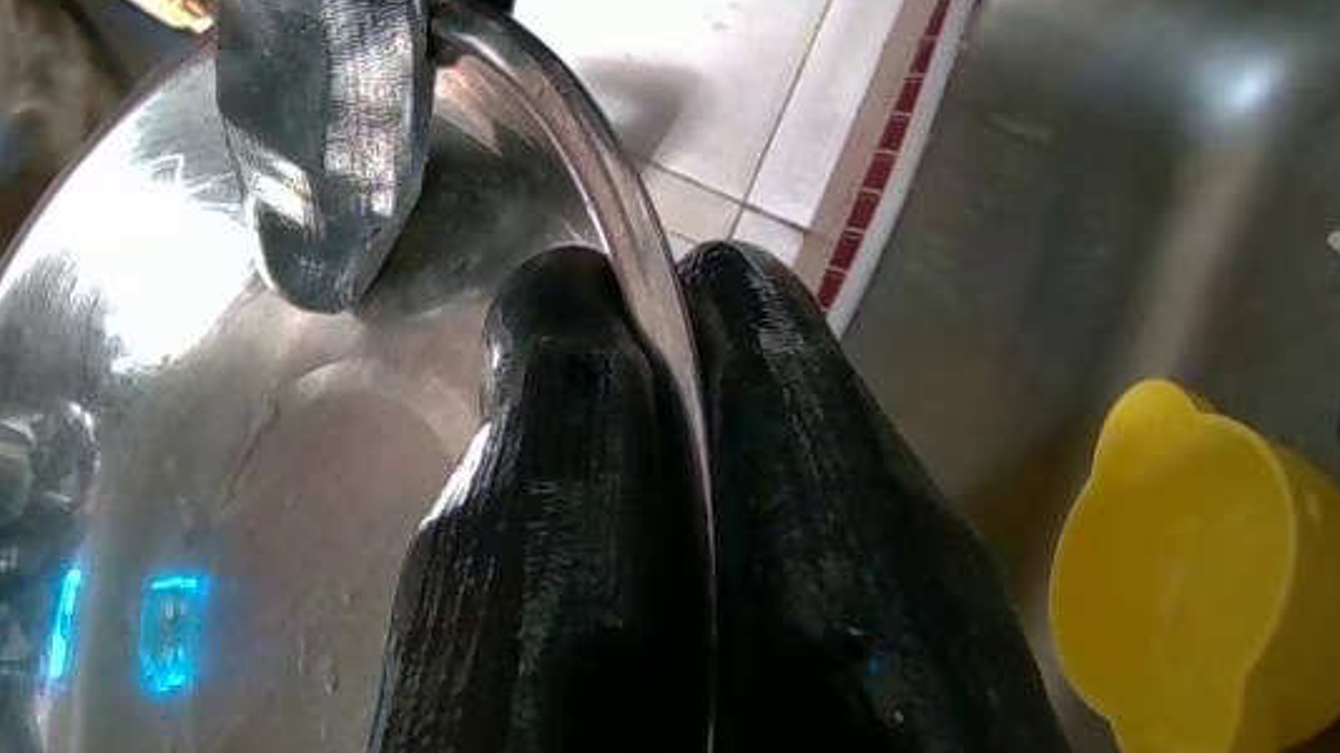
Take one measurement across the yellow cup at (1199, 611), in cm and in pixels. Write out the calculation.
Actual size ≈ 11.0 cm
Endpoints: (1120, 749), (1293, 450)
Size in pixels = sqrt((1293 - 1120)^2 + (749 - 450)^2) = 345 px
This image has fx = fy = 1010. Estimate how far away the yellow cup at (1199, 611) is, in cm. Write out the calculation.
Depth = focal length * actual size / size in pixels = 1010 * 11.0 / 345 = 32.2 cm
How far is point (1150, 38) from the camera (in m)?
0.432
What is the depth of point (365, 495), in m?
0.159
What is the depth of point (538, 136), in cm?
12.4
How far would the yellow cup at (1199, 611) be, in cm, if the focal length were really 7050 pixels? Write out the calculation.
Depth = focal length * actual size / size in pixels = 7050 * 11.0 / 345 = 224.8 cm
